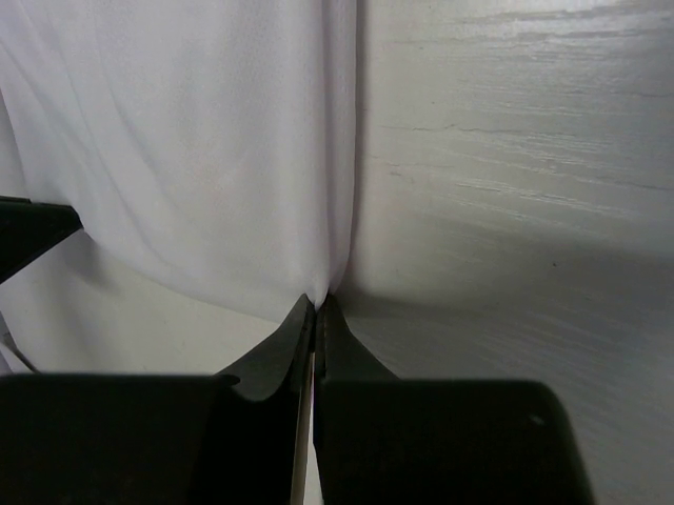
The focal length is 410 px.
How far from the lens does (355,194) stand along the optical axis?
122mm

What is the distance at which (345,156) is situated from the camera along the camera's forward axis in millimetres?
116

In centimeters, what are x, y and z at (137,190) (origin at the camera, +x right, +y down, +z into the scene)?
(-9.3, -3.2, 19.1)

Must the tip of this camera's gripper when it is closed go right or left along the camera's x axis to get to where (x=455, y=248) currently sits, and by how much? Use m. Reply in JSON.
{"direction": "right", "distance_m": 0.038}

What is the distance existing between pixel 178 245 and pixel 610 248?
16.4 centimetres

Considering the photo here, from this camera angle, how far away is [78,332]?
0.378 metres

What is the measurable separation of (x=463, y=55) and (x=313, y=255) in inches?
2.84

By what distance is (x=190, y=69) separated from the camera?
142 millimetres

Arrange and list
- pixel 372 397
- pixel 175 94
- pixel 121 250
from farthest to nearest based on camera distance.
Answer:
1. pixel 121 250
2. pixel 175 94
3. pixel 372 397

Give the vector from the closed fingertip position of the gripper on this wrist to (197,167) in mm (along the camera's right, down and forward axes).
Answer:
(-48, -52, 9)

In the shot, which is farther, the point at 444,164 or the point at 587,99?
the point at 444,164

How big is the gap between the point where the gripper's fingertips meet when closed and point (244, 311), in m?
0.046

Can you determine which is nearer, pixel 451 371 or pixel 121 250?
pixel 451 371

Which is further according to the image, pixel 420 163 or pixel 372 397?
pixel 420 163

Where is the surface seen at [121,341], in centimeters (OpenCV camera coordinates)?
(-16.3, 6.3, 31.0)

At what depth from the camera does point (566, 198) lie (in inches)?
3.48

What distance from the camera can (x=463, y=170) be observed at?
0.328 feet

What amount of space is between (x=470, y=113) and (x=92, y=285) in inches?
11.98

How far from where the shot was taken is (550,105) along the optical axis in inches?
3.30

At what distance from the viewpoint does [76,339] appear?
0.392 meters

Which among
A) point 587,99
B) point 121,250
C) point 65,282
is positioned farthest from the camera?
point 65,282

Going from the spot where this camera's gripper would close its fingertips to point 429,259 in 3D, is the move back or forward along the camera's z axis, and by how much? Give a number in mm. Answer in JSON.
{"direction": "back", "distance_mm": 34}

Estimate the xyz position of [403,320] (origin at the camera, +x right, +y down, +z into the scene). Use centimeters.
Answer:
(2.1, 1.9, 13.0)

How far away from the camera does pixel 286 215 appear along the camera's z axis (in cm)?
13.7

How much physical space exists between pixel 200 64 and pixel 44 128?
158mm

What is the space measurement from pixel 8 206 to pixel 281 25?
0.218 meters
